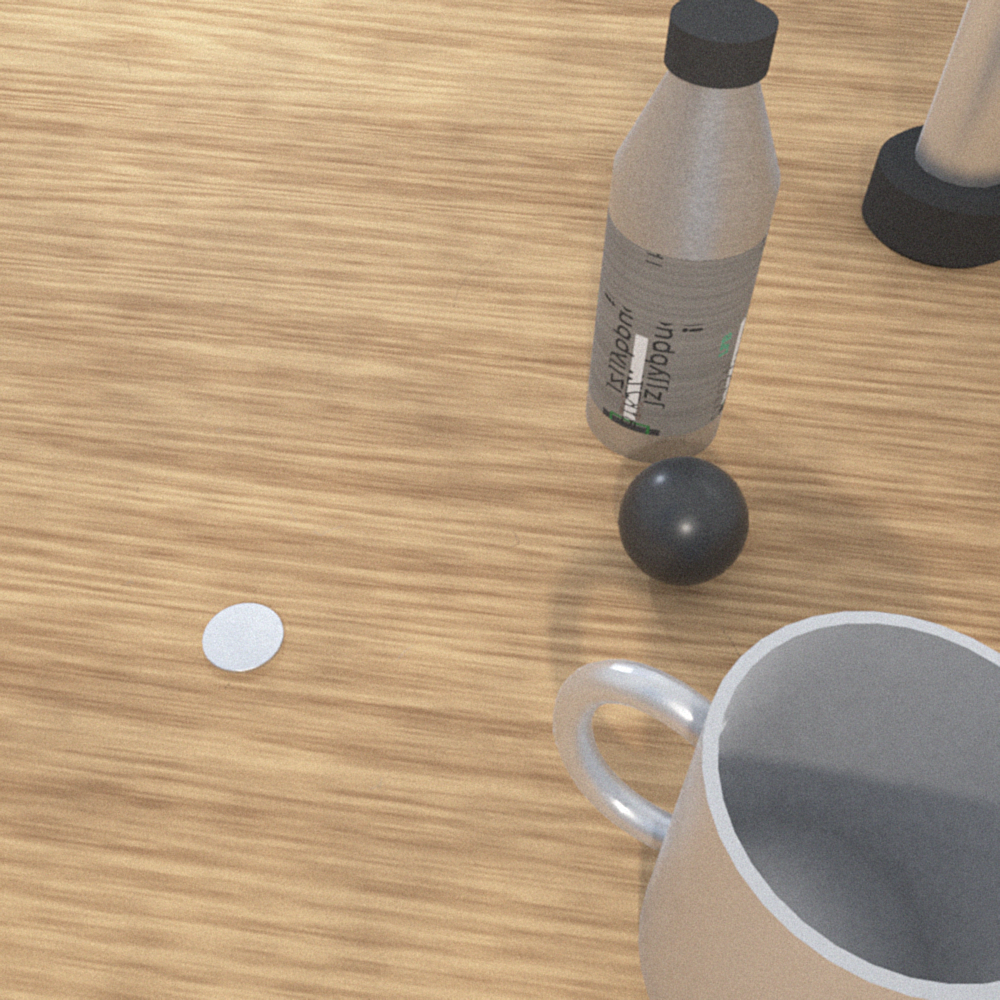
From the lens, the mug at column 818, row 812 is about 0.29 meters away.
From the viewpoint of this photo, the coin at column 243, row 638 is 0.33 meters away.
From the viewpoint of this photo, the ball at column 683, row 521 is 0.32 meters away.
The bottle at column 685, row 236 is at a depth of 0.31 meters.
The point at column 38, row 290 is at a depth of 0.45 meters.
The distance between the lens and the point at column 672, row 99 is 0.30 meters.
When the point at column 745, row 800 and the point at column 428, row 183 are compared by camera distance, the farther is the point at column 428, row 183.
